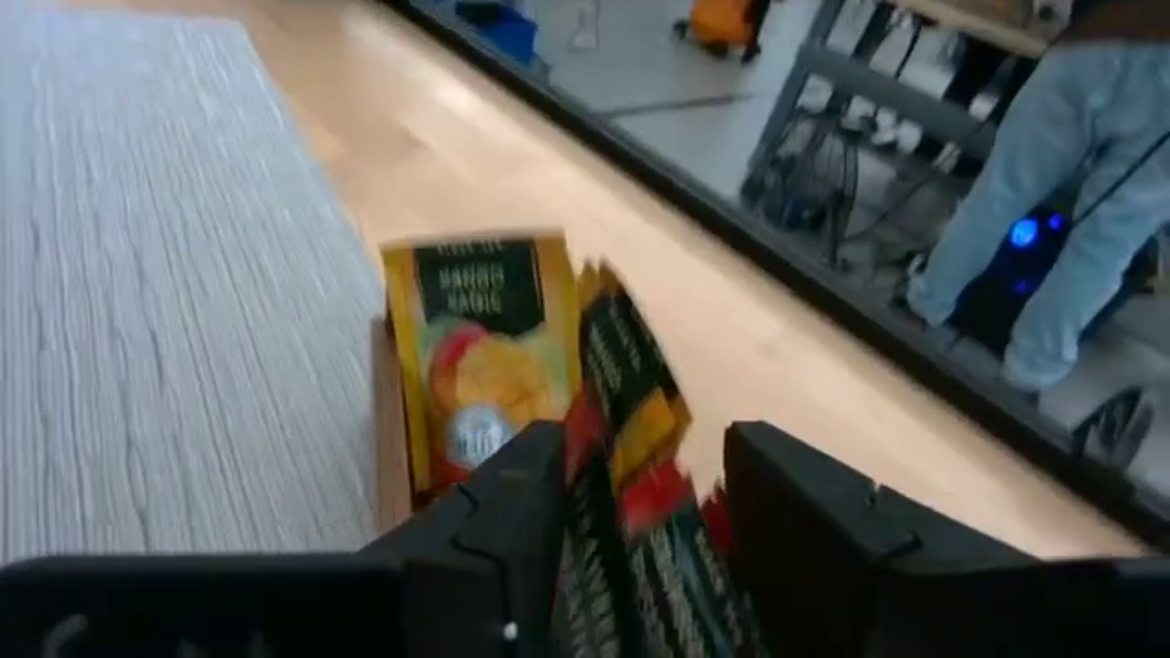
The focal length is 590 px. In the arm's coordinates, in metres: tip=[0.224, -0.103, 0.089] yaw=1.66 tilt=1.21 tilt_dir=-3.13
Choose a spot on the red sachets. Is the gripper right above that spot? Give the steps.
Red sachets: at (638, 494)
Spot straight below the gripper: (614, 506)
Offset right in the picture ≈ 0.005 m
Offset up in the picture ≈ 0.004 m
Picture right, in the arm's axes = (cos(yaw), sin(yaw)) = (cos(1.66), sin(1.66)) = (-0.089, 0.996)
Picture up, in the arm's axes = (-sin(yaw), cos(yaw)) = (-0.996, -0.089)
Move = offset right * picture right + offset up * picture up = 0.005 * (-0.089, 0.996) + 0.004 * (-0.996, -0.089) = (-0.004, 0.005) m
Goal = tip + move = (0.224, -0.103) + (-0.004, 0.005) = (0.220, -0.098) m
Length of the move = sqrt((-0.004)^2 + 0.005^2) = 0.006 m
Lined up (within 0.02 m)? 0.006 < 0.02, so yes
